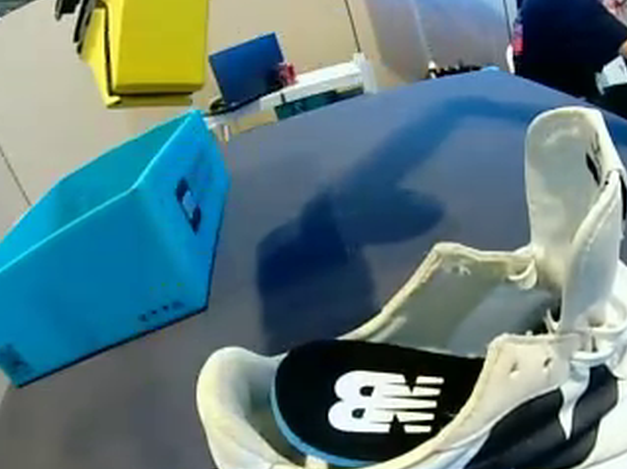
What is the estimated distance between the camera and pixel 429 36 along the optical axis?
6.250ft

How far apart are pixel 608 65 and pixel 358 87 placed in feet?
3.414

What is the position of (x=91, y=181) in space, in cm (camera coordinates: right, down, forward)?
(-40.0, -11.3, 67.4)

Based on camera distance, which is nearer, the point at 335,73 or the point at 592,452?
the point at 592,452

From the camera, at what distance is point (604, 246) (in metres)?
0.094

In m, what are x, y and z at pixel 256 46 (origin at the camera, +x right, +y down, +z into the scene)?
(-0.261, -0.808, 1.633)

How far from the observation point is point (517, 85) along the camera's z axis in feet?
2.568

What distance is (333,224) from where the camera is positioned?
457mm

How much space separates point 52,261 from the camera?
1.124 ft

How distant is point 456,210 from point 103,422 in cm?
39.7

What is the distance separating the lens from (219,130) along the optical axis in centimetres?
193.3

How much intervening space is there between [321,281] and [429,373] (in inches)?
8.45

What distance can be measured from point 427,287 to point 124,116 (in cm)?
280.8

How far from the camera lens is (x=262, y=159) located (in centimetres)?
74.3

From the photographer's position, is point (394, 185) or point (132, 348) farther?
point (394, 185)

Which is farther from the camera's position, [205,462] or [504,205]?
[504,205]

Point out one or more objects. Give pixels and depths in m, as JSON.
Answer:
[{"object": "dark insole", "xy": [362, 403], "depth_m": 0.151}]

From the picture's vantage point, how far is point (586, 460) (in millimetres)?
135
